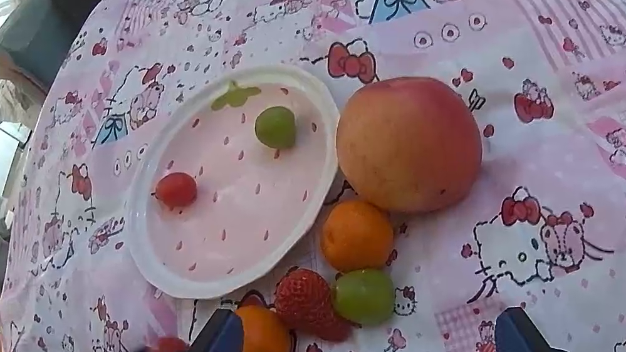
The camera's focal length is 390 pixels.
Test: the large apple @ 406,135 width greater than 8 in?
No.
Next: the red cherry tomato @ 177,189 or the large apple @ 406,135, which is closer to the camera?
The large apple.
